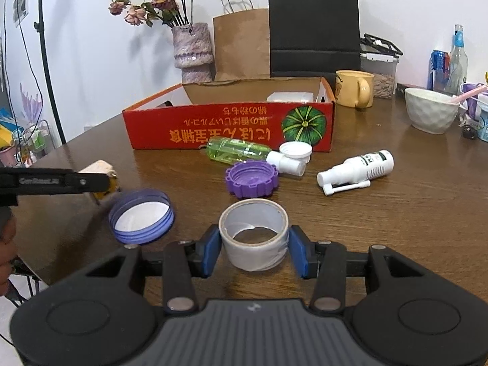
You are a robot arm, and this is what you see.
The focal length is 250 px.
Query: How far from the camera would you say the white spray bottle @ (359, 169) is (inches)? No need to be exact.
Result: 10 inches
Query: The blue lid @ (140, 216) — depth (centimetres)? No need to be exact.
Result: 23 centimetres
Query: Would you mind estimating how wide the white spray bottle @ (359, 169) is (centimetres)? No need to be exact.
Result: 3 centimetres
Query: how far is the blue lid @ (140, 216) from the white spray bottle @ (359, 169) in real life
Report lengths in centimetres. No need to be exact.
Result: 23 centimetres
